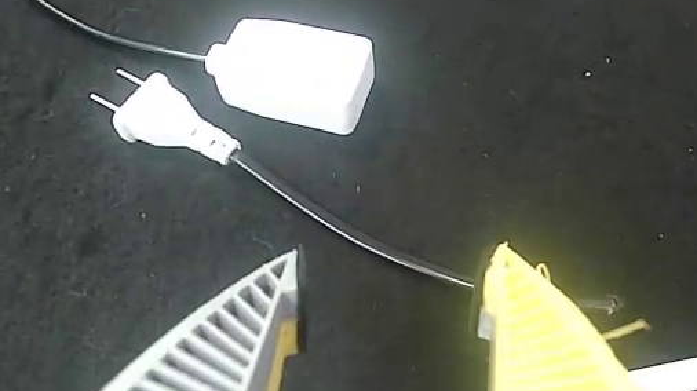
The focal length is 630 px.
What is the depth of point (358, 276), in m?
0.193
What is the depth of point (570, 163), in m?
0.213
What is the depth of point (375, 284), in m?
0.192
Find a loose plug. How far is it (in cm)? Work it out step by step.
Position in the image: (167, 116)
Edge pixels: (146, 143), (187, 97)
Size in pixels = sqrt((187 - 146)**2 + (143 - 97)**2) = 62 px
Real size ~ 2.0 cm
Distance = focal length * real size / size in pixels = 630 * 2.0 / 62 = 20.3 cm
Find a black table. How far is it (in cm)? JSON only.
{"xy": [608, 25], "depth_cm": 24.4}
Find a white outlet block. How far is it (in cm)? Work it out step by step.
Position in the image: (289, 75)
Edge pixels: (208, 52), (370, 90)
Size in pixels = sqrt((370 - 208)**2 + (90 - 52)**2) = 166 px
Real size ~ 5.7 cm
Distance = focal length * real size / size in pixels = 630 * 5.7 / 166 = 21.6 cm
